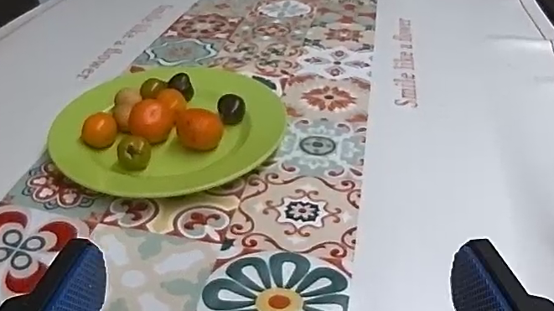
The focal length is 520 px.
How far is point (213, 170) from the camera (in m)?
0.398
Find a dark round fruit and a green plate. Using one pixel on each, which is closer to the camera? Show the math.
Dark round fruit: pixel (230, 106), depth ≈ 47.0 cm
Green plate: pixel (179, 170), depth ≈ 41.4 cm
Depths: 41.4 < 47.0
Closer to the camera: green plate
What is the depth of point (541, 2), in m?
0.835
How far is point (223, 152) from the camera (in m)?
0.437
